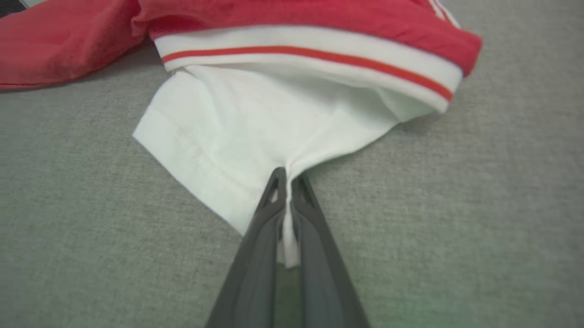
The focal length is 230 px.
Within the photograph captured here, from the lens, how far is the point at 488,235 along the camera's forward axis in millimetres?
76

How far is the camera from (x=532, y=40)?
119mm

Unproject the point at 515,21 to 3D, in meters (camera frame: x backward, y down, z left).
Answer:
(-0.130, -0.088, -0.140)

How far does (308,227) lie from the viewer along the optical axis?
0.235 feet

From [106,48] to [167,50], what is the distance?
0.047m

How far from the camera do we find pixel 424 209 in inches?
3.25

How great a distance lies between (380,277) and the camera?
0.245ft

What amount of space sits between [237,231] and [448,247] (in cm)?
7.7

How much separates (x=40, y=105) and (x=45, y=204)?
8.9cm

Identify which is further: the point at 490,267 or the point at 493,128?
the point at 493,128

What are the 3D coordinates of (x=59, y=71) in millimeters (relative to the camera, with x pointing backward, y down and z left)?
(-146, -62, 159)

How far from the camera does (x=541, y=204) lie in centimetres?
7.8

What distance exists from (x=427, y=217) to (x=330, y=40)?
0.081m

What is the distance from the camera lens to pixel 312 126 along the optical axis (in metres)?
0.106

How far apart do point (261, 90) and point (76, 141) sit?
11.2 cm

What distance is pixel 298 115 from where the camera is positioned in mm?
109

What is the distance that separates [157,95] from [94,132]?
0.047 meters

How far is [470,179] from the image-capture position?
85mm

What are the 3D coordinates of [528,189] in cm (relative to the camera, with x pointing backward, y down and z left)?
(-8.1, 1.1, -9.0)

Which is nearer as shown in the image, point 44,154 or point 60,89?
point 44,154

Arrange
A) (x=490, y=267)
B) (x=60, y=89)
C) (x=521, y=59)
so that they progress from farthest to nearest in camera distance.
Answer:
(x=60, y=89) → (x=521, y=59) → (x=490, y=267)

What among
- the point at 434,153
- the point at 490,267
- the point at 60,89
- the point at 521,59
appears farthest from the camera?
the point at 60,89

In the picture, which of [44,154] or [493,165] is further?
[44,154]
